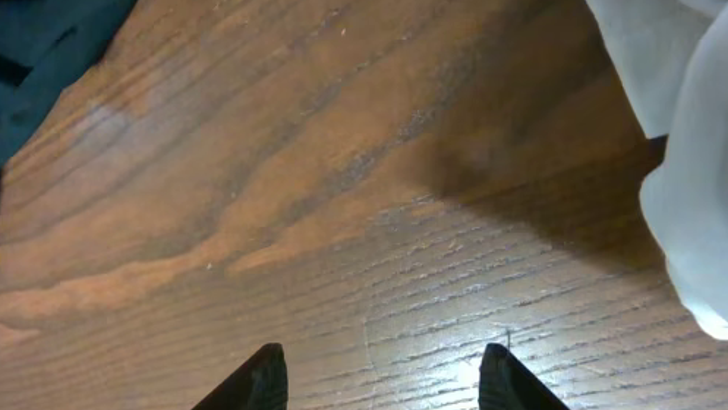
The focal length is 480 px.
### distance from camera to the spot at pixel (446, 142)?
roughly 133 mm

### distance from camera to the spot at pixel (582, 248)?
roughly 119 mm

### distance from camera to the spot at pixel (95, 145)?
roughly 207 mm

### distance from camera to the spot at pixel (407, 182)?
roughly 140 mm

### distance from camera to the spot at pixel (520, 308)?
roughly 128 mm

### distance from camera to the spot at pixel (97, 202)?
roughly 211 mm

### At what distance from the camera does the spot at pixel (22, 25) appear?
roughly 209 mm

